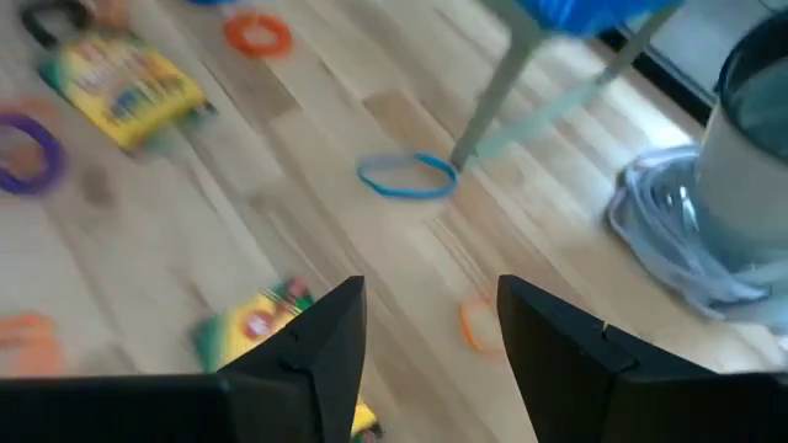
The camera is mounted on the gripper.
camera image wise should i go up or down to be aiming at the yellow-and-green crayon box at (x=228, y=336) down
How far forward along the gripper's axis does the yellow-and-green crayon box at (x=228, y=336) sit relative to the gripper's fingertips, in centimeters? Leave out the unit. 9.7
The yellow-and-green crayon box at (x=228, y=336), left or right of the fingertips, and how much, in centimeters? Leave out the unit. Use signs: + is right. -11.3
